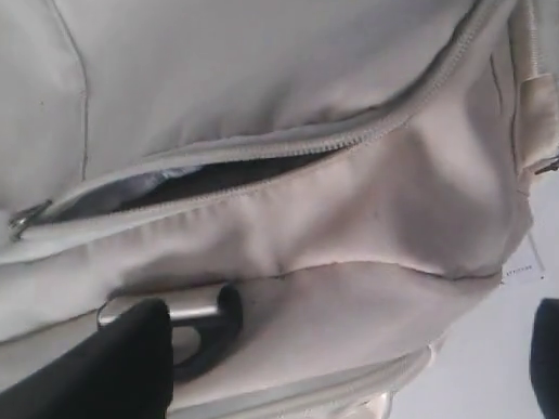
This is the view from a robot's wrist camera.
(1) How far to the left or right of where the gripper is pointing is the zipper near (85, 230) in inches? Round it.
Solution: Left 3 inches
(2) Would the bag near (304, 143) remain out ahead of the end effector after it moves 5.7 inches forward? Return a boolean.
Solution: False
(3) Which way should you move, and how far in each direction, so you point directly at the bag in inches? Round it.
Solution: Left 1 inch; up 1 inch
